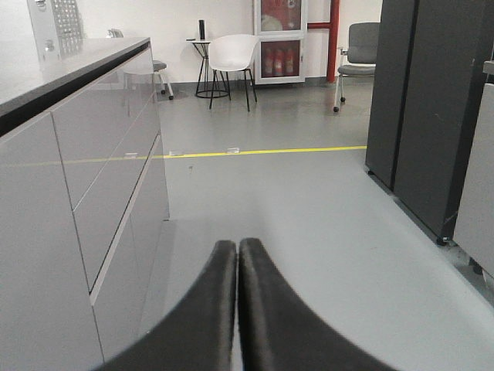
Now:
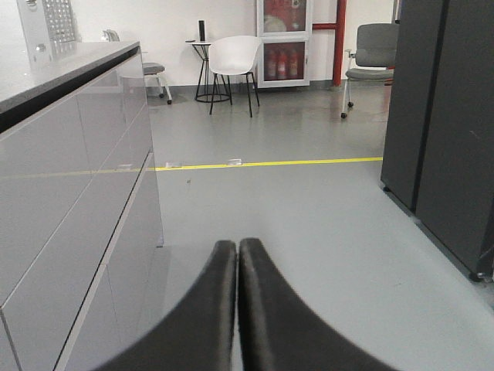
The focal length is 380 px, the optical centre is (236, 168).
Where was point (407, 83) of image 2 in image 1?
[387, 75]
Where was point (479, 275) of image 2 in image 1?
[444, 239]
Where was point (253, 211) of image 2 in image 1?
[250, 191]
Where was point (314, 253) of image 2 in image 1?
[303, 224]
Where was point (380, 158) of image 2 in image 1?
[366, 146]
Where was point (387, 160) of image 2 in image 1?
[370, 145]
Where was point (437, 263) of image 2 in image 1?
[410, 232]
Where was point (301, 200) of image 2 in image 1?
[293, 182]
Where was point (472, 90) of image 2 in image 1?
[437, 79]
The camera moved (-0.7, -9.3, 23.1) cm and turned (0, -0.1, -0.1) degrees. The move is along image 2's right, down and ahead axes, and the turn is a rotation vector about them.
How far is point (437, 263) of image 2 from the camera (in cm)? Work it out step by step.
Same point in image 1: (410, 232)
Lens distortion: small
With the camera's turn undone = (410, 232) rotated by (0, 0.1, 0.1) degrees = (411, 232)
Shift in y = 232 - 263 = -31 px
Pixels from centre = 232 - 168 = 64 px
Depth = (focal length · move down - pixels from centre · move ahead) / shift = (380 · (-9.3) - 64 · 23.1) / (-31) = (-3534 - 1478.4) / (-31) = -5012.4 / (-31) = 161.7 cm
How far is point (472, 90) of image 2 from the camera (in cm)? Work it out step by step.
Same point in image 1: (437, 79)
Lens distortion: small
With the camera's turn undone = (437, 79) rotated by (0, 0.1, 0.1) degrees = (438, 79)
Shift in x = 438 - 472 = -34 px
Pixels from centre = 438 - 236 = 202 px
Depth = (focal length · move right - pixels from centre · move ahead) / shift = (380 · (-0.7) - 202 · 23.1) / (-34) = (-266 - 4666.2) / (-34) = -4932.2 / (-34) = 145.1 cm
